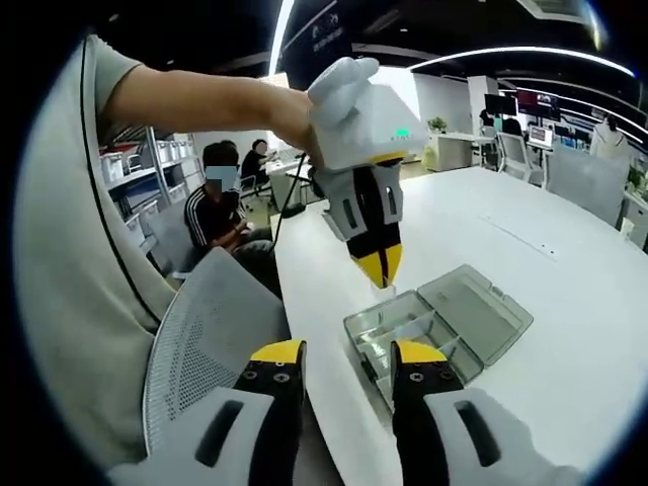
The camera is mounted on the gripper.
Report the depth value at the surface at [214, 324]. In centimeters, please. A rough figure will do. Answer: Approximately 23 centimetres.
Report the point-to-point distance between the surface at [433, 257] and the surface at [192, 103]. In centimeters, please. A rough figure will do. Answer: Just about 49 centimetres.
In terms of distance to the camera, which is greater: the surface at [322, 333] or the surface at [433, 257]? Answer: That's the surface at [433, 257].
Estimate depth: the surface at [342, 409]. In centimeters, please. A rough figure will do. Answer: Somewhere near 21 centimetres.
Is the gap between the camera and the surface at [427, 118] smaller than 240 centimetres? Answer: No.
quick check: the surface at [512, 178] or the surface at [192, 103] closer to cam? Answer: The surface at [192, 103], I think.
